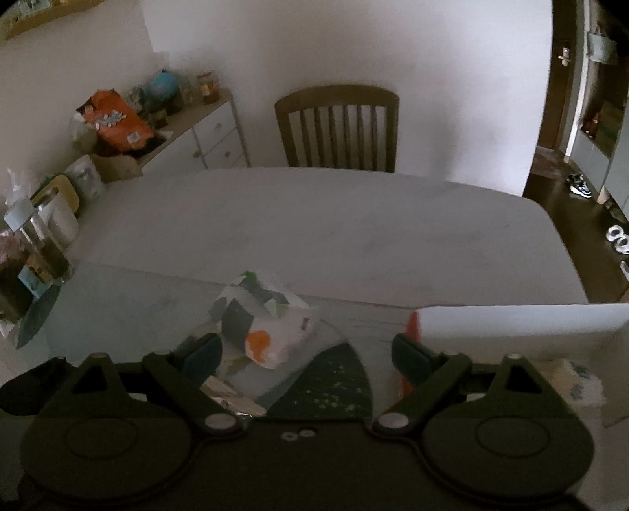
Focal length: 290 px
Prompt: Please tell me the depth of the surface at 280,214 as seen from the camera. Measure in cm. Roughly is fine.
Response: 44

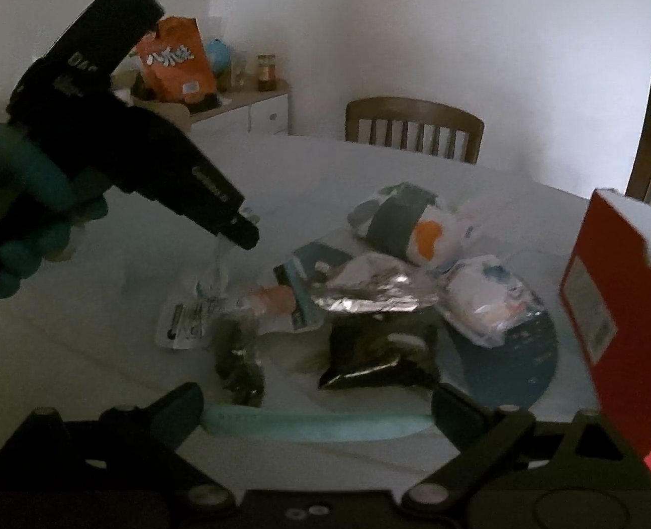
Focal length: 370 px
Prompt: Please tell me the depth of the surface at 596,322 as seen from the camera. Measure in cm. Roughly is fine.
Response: 22

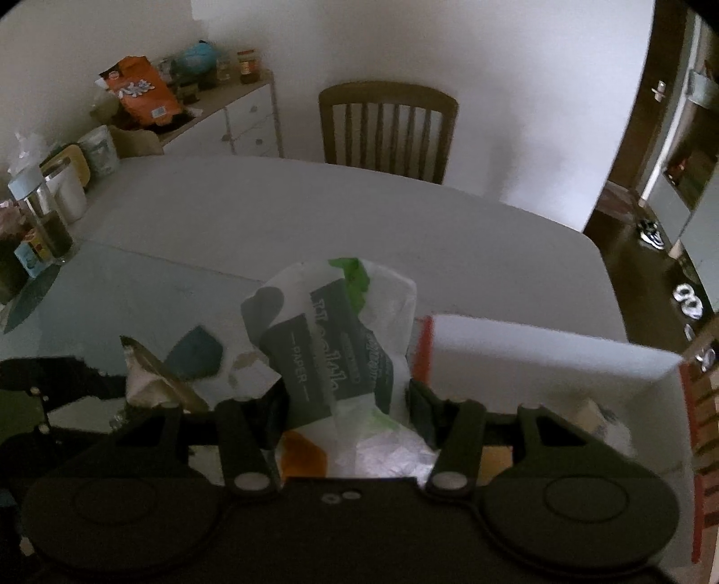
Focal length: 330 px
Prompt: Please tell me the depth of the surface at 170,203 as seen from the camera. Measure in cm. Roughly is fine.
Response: 49

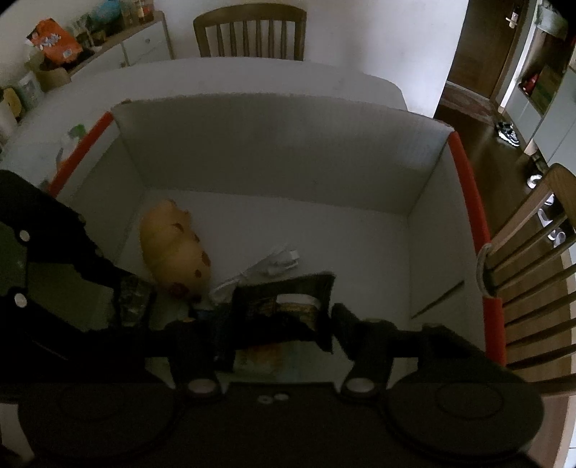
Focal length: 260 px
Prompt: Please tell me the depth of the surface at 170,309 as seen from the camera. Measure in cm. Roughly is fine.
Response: 20

